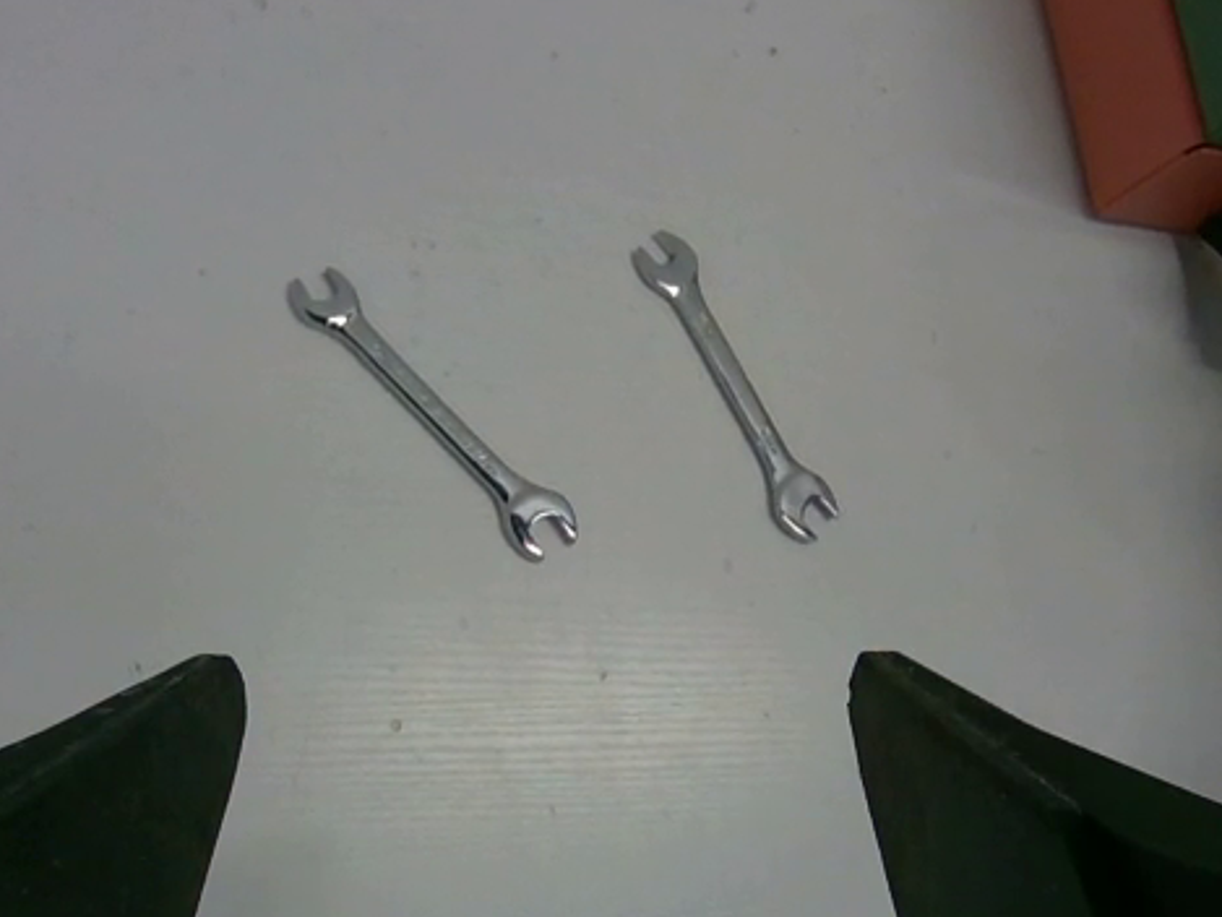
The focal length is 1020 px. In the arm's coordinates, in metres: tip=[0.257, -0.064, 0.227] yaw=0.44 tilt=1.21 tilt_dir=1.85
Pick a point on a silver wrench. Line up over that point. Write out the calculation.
Silver wrench: pixel (798, 488)
Where the gripper would land: (333, 780)
Error right in the picture ≈ 0.188 m
Error up in the picture ≈ 0.126 m
Picture right, in the arm's axes = (cos(yaw), sin(yaw)) = (cos(0.44), sin(0.44)) = (0.905, 0.426)
Picture up, in the arm's axes = (-sin(yaw), cos(yaw)) = (-0.426, 0.905)
Move = error right × picture right + error up × picture up = 0.188 × (0.905, 0.426) + 0.126 × (-0.426, 0.905) = (0.116, 0.194) m
New position = tip + move = (0.257, -0.064) + (0.116, 0.194) = (0.373, 0.130) m
Distance to move = √(0.116² + 0.194²) = 0.226 m
Already lined up (within 0.02 m)? 0.226 ≥ 0.02, so no
